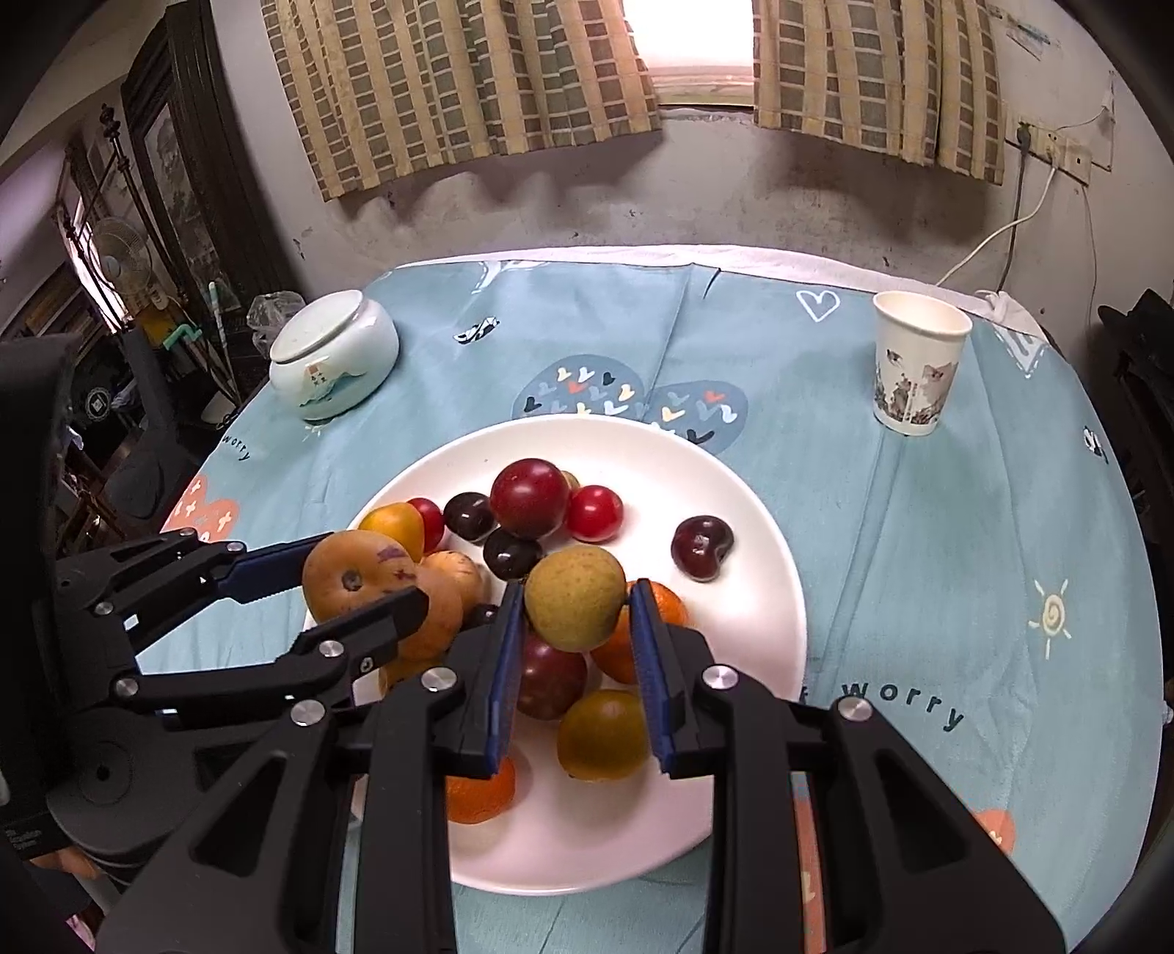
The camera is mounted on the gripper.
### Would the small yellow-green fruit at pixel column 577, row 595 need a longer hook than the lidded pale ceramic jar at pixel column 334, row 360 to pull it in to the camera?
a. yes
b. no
b

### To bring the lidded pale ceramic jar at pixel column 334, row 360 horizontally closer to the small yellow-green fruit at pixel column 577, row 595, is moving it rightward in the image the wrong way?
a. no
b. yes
a

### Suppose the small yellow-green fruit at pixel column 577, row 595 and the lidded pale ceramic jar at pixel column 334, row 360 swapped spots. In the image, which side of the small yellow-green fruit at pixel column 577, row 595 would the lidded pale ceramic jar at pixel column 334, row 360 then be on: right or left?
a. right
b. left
a

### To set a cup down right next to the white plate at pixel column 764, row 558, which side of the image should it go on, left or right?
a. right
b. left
a

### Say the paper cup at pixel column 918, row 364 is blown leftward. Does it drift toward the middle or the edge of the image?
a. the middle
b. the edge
a

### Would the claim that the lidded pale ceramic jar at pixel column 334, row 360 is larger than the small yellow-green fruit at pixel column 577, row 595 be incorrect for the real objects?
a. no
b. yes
a

